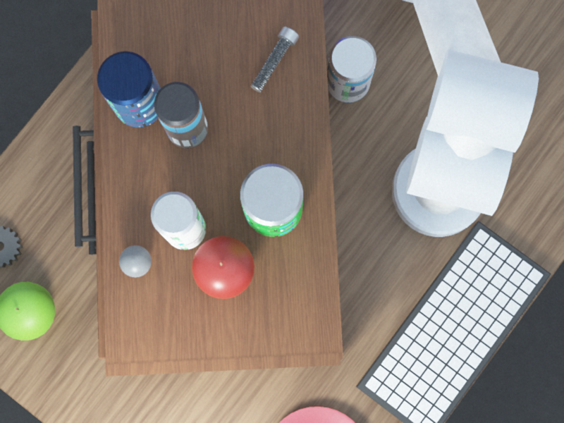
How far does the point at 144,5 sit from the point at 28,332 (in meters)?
0.480

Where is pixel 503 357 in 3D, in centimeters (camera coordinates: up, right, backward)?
(-32.5, 49.3, -227.9)

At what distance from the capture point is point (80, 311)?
1.494m

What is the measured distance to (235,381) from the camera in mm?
1477

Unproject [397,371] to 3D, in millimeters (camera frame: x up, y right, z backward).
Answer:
(-229, 165, -1460)

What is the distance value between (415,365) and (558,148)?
39.0 cm

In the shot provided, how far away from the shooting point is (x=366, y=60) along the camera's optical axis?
1.421 metres

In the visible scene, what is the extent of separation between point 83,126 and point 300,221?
421 mm

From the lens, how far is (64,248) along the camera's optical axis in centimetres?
150.8

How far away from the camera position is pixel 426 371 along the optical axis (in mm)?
1460

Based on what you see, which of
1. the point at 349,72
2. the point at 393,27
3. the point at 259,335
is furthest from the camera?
the point at 393,27

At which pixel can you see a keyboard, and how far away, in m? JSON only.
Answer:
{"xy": [454, 328], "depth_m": 1.468}

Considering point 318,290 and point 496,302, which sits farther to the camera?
point 496,302

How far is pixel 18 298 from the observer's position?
1.423m

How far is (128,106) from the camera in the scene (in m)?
1.212

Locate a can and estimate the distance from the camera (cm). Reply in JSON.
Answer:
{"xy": [181, 114], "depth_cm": 118.8}

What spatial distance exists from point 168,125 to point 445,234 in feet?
1.583

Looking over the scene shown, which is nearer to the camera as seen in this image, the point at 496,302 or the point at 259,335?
the point at 259,335

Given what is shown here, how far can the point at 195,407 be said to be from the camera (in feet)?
4.830
